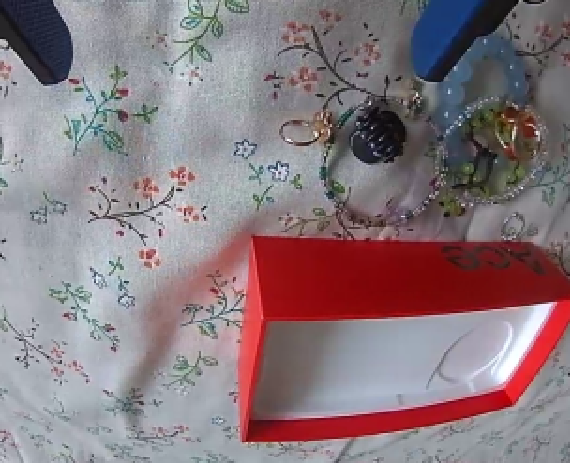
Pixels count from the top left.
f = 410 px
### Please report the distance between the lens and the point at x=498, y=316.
Roughly 20.1 cm.

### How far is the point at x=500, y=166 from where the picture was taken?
Looks like 19.0 cm.

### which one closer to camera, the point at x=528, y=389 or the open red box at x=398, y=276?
The open red box at x=398, y=276 sits closer.

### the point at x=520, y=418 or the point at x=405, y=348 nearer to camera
Closer: the point at x=405, y=348

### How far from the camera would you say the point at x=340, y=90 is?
It's 16.0 cm away.

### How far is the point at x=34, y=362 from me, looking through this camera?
It's about 23.0 cm away.

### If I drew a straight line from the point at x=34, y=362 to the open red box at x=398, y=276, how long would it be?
Close to 23.8 cm.

